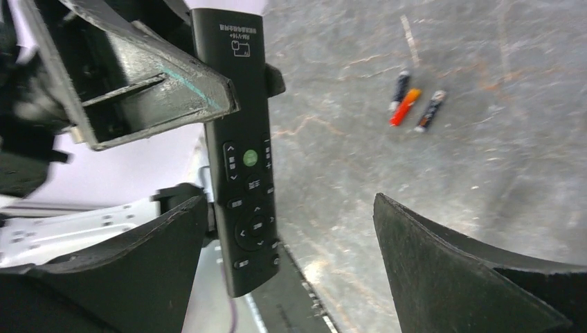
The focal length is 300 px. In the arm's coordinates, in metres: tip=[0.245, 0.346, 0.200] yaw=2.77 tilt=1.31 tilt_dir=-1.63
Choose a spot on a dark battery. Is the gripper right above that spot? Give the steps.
Dark battery: pixel (439, 96)
Going straight down, the gripper lands at: (447, 223)
Offset right in the image ≈ 0.011 m (as if seen from straight overhead; perspective puts the point's pixel left of the landing spot)
Offset up in the image ≈ 0.119 m
Image right, in the arm's axes = (cos(yaw), sin(yaw)) = (cos(2.77), sin(2.77)) = (-0.932, 0.363)
Image up, in the arm's axes = (-sin(yaw), cos(yaw)) = (-0.363, -0.932)
Move = offset right × image right + offset up × image up = 0.011 × (-0.932, 0.363) + 0.119 × (-0.363, -0.932) = (-0.053, -0.107) m
New position = tip + move = (0.245, 0.346) + (-0.053, -0.107) = (0.192, 0.239) m
Length of the move = √((-0.053)² + (-0.107)²) = 0.119 m
Lined up (within 0.02 m)? 0.119 ≥ 0.02, so no
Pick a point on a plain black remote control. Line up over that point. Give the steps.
Plain black remote control: pixel (227, 30)
Going straight down, the gripper lands at: (447, 223)
Offset right in the image ≈ 0.003 m
Offset up in the image ≈ 0.076 m
Image right, in the arm's axes = (cos(yaw), sin(yaw)) = (cos(2.77), sin(2.77)) = (-0.932, 0.363)
Image up, in the arm's axes = (-sin(yaw), cos(yaw)) = (-0.363, -0.932)
Move = offset right × image right + offset up × image up = 0.003 × (-0.932, 0.363) + 0.076 × (-0.363, -0.932) = (-0.030, -0.070) m
New position = tip + move = (0.245, 0.346) + (-0.030, -0.070) = (0.215, 0.276) m
Length of the move = √((-0.030)² + (-0.070)²) = 0.076 m
Lined up to begin with (within 0.02 m)? 0.076 ≥ 0.02, so no
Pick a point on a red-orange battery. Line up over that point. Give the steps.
Red-orange battery: pixel (414, 93)
Going straight down, the gripper lands at: (447, 223)
Offset right in the image ≈ -0.009 m
Offset up in the image ≈ 0.131 m
Image right, in the arm's axes = (cos(yaw), sin(yaw)) = (cos(2.77), sin(2.77)) = (-0.932, 0.363)
Image up, in the arm's axes = (-sin(yaw), cos(yaw)) = (-0.363, -0.932)
Move = offset right × image right + offset up × image up = -0.009 × (-0.932, 0.363) + 0.131 × (-0.363, -0.932) = (-0.039, -0.125) m
New position = tip + move = (0.245, 0.346) + (-0.039, -0.125) = (0.206, 0.221) m
Length of the move = √((-0.039)² + (-0.125)²) = 0.131 m
Lined up to begin with (within 0.02 m)? 0.131 ≥ 0.02, so no
